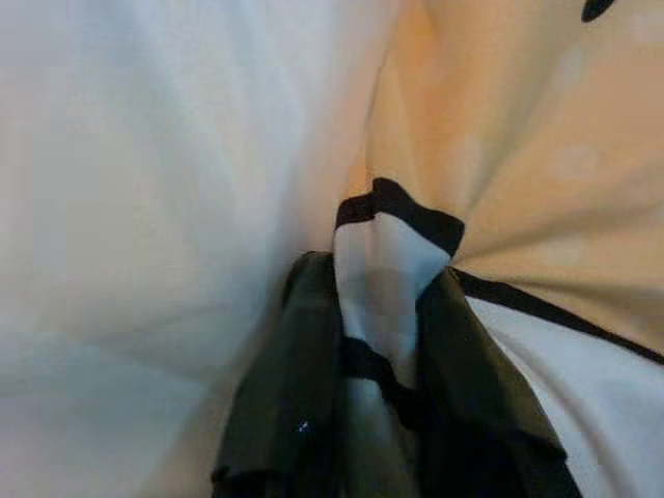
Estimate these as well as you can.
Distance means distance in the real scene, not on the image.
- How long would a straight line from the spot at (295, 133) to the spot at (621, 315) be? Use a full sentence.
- The estimated distance from the spot at (621, 315) to the spot at (295, 133) is 3.2 inches.
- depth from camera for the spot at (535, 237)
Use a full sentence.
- The distance between the camera and the spot at (535, 237) comes out to 3.5 inches.
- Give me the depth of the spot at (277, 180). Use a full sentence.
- The z-distance from the camera to the spot at (277, 180) is 3.4 inches.
